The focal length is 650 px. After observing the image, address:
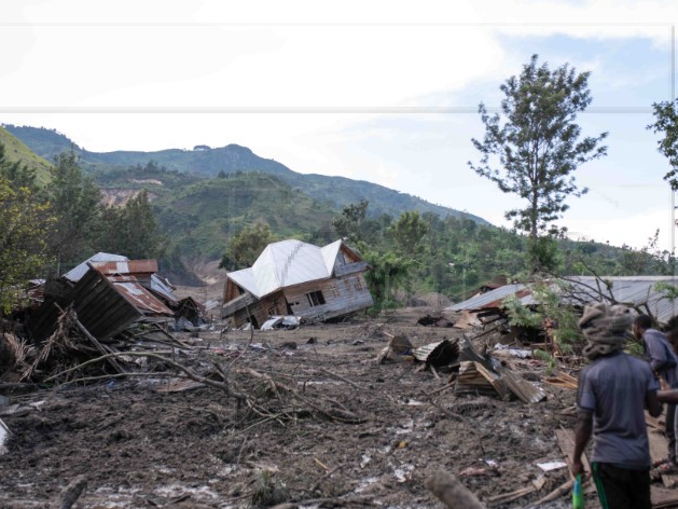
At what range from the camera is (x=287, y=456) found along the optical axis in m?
7.68

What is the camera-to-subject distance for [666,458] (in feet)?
20.9

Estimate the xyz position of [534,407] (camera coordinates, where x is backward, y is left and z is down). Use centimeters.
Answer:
(-979, -292, 228)

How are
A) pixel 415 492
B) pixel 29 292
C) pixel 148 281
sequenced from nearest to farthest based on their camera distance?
pixel 415 492, pixel 29 292, pixel 148 281

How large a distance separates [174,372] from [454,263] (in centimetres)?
4282

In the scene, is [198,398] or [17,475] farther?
[198,398]

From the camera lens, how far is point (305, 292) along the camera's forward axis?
115 feet

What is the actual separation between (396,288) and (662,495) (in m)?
32.5

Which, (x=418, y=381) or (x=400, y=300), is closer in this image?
(x=418, y=381)

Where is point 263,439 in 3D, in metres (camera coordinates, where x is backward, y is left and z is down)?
(-8.42, 0.98, 2.39)

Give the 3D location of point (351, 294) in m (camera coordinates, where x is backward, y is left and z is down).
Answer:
(-36.34, -0.72, 2.26)

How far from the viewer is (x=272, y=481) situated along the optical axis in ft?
20.4

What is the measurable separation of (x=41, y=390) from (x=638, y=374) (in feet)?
35.0

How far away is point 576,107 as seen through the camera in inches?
1374

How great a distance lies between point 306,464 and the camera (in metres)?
7.27

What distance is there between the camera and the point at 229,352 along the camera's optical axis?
17758 mm

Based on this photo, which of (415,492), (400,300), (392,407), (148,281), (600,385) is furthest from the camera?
(400,300)

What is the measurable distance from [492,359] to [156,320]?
764 cm

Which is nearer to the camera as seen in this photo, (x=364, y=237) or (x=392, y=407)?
(x=392, y=407)

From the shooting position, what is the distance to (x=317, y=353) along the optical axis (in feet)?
62.6

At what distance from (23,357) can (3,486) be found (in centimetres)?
686

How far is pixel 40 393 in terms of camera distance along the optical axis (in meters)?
11.4

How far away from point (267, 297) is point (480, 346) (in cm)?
2030
